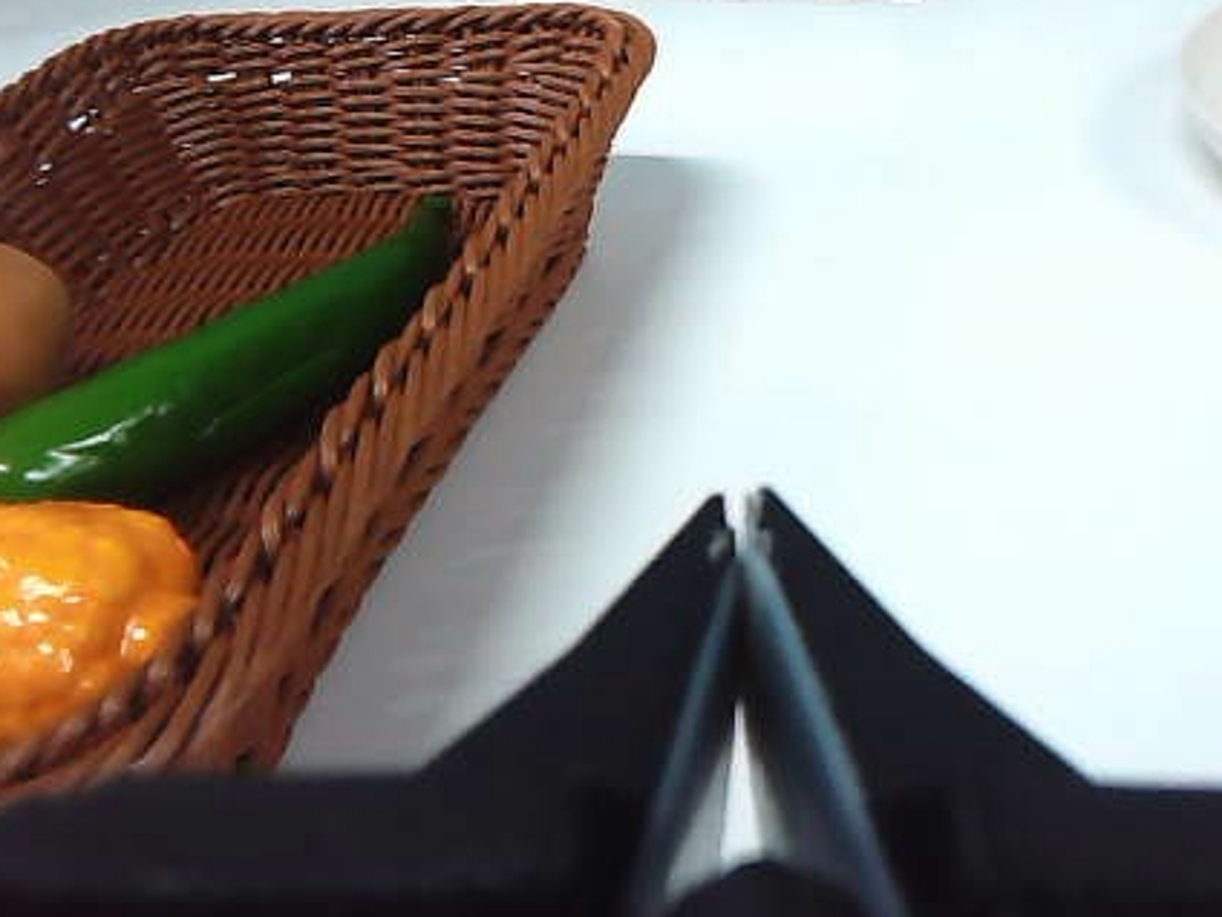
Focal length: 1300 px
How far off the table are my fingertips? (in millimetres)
111 mm
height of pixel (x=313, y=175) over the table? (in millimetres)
19 mm
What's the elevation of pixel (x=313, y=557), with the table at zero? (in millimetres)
50 mm
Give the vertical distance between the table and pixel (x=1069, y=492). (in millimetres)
0 mm
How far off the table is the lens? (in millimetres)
200 mm
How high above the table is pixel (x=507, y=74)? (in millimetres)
50 mm
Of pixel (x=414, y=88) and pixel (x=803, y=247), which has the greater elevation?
pixel (x=414, y=88)
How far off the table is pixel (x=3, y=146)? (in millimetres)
56 mm
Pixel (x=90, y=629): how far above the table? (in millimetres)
49 mm
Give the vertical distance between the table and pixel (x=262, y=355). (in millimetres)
39 mm
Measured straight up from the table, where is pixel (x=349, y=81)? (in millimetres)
48 mm
